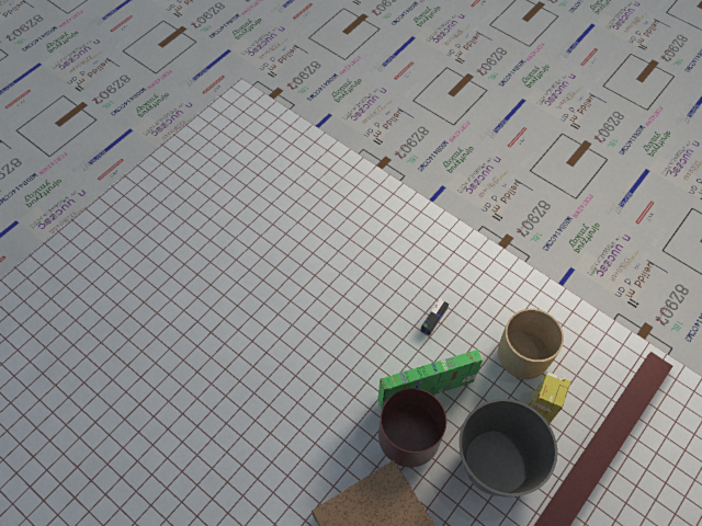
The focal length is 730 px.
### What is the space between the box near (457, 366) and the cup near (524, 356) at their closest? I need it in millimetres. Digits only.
44

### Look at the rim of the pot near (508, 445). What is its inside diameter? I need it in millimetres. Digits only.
109

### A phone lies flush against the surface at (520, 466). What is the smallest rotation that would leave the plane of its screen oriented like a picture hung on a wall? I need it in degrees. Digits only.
90

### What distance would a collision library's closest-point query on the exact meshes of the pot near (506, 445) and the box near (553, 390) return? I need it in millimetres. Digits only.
19

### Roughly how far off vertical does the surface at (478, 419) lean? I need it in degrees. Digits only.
12

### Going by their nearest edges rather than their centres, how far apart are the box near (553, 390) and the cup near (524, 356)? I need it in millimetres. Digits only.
15

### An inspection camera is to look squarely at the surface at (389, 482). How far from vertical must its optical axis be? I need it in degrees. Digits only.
0

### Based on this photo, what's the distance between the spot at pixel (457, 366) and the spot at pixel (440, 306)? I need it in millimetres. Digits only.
131

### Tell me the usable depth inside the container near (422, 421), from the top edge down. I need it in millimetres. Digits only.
63

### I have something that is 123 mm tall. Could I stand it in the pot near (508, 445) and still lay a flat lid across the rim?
no

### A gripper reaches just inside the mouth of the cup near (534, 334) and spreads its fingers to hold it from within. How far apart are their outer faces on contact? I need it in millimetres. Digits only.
70

